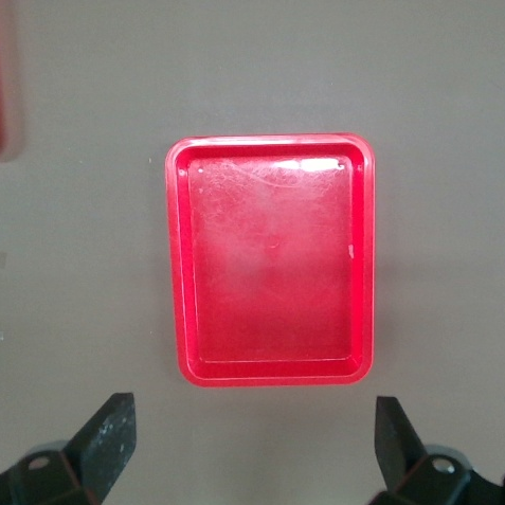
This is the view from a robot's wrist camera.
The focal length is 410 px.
- my fingertips and the shallow glossy red plastic tray seen at (271,257), less than 250 mm apart? Return a boolean.
- False
